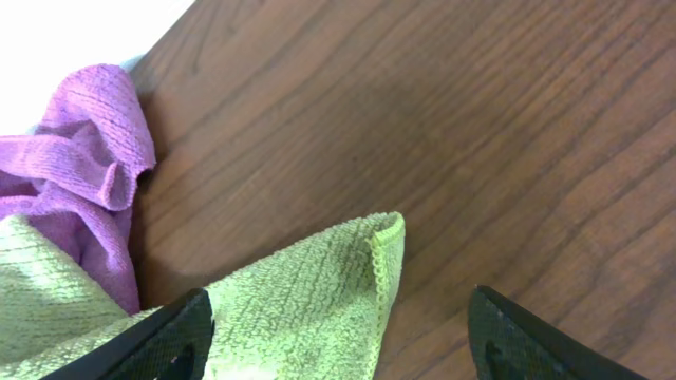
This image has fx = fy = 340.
What offset, measured in the gripper's frame, separates the fingertips from the purple cloth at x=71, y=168 in centimetres? Reply in plain English.
Shift 14.7 cm left, 0.3 cm up and 10.3 cm forward.
